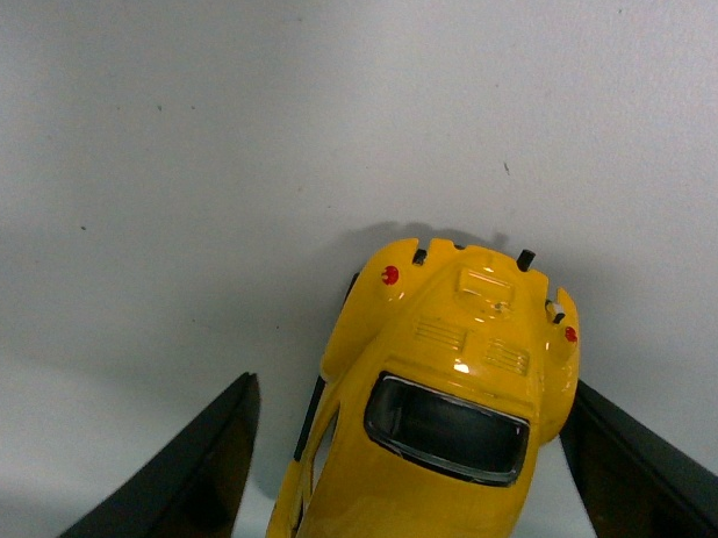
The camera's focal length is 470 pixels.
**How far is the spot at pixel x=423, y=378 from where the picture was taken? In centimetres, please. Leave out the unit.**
7.1

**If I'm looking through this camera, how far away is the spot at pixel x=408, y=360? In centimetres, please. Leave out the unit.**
7.2

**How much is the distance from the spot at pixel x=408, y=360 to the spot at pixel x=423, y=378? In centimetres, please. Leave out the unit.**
0.4

